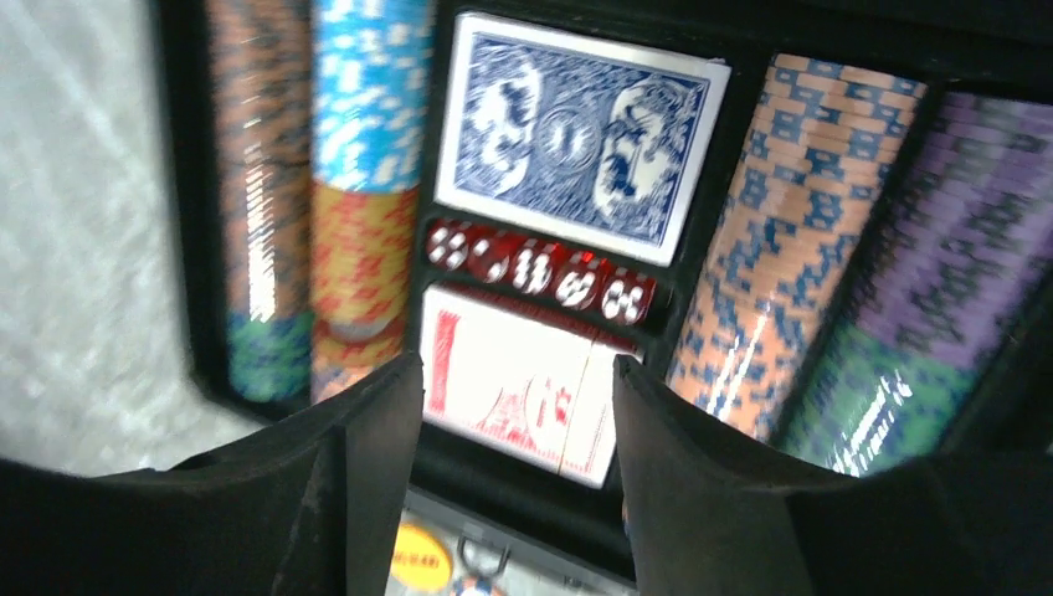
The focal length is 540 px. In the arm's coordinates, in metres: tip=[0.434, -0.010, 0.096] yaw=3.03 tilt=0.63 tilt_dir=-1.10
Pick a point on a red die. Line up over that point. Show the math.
Red die: pixel (626, 286)
Spot straight below the gripper: (580, 294)
Gap right in the picture ≈ 0.018 m
Gap up in the picture ≈ 0.005 m
Picture right, in the arm's axes = (cos(yaw), sin(yaw)) = (cos(3.03), sin(3.03)) = (-0.994, 0.111)
Picture up, in the arm's axes = (-sin(yaw), cos(yaw)) = (-0.111, -0.994)
Move = gap right * picture right + gap up * picture up = 0.018 * (-0.994, 0.111) + 0.005 * (-0.111, -0.994) = (-0.018, -0.003) m
New position = tip + move = (0.434, -0.010) + (-0.018, -0.003) = (0.416, -0.013) m
Distance to move = sqrt((-0.018)^2 + (-0.003)^2) = 0.018 m
Lined up before moving (within 0.02 m)? 0.018 < 0.02, so yes
